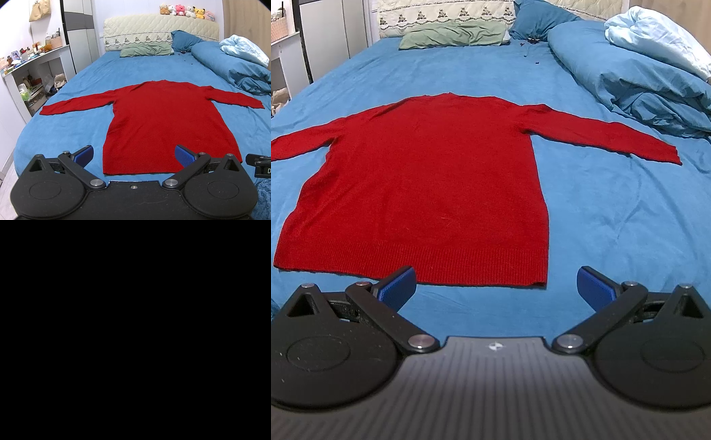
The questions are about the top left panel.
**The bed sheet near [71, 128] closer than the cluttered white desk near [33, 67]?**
yes

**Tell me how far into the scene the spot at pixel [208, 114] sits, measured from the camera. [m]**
0.44 meters

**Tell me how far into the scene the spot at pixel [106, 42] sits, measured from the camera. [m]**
1.65 meters

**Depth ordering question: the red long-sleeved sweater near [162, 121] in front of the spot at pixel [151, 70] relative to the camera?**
yes

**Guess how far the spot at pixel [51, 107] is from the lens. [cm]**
58 centimeters

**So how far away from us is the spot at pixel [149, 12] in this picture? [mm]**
1375 millimeters

